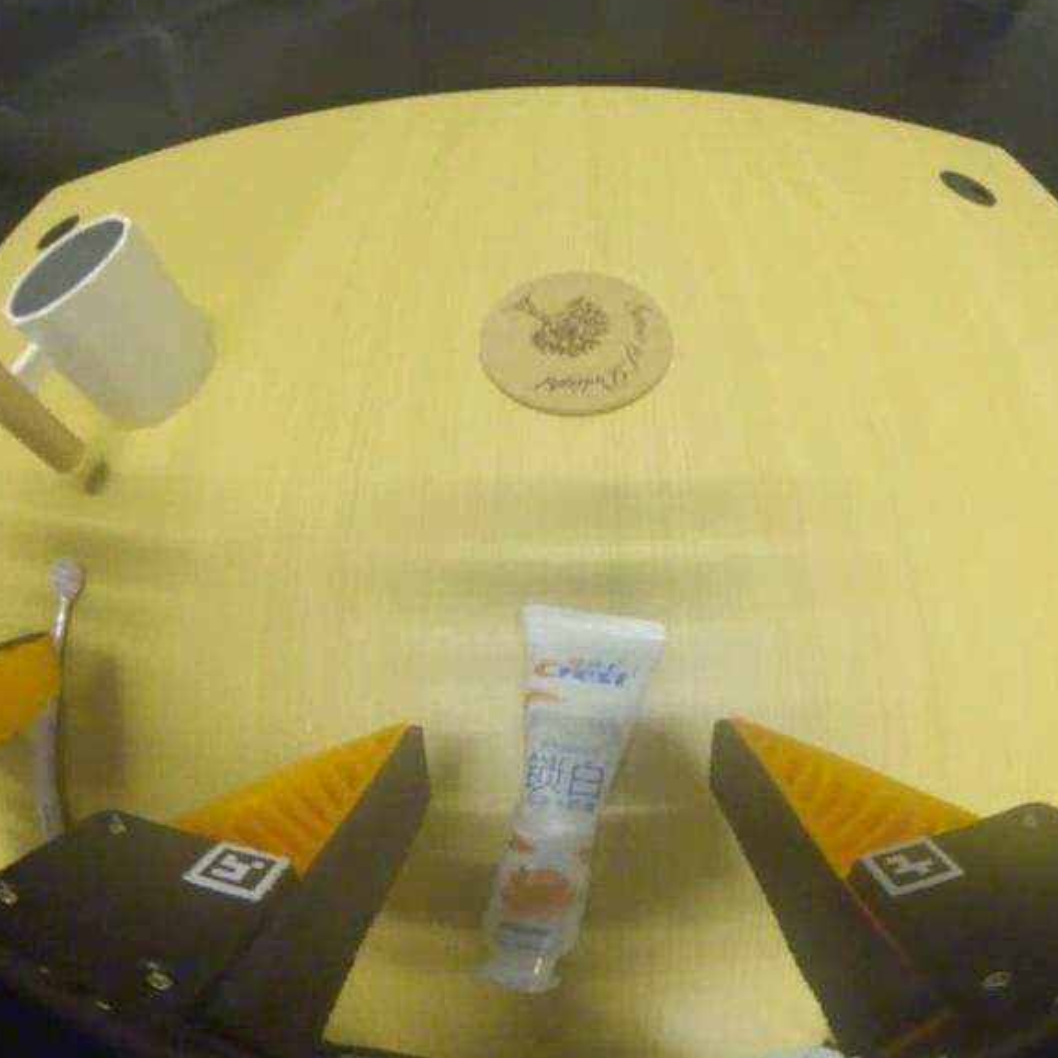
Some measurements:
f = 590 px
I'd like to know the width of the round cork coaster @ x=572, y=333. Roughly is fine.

The round cork coaster @ x=572, y=333: about 10 centimeters.

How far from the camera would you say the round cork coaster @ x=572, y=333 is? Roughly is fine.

30 centimeters from the camera.

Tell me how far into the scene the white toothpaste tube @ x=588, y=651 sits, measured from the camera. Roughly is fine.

20 centimeters from the camera.

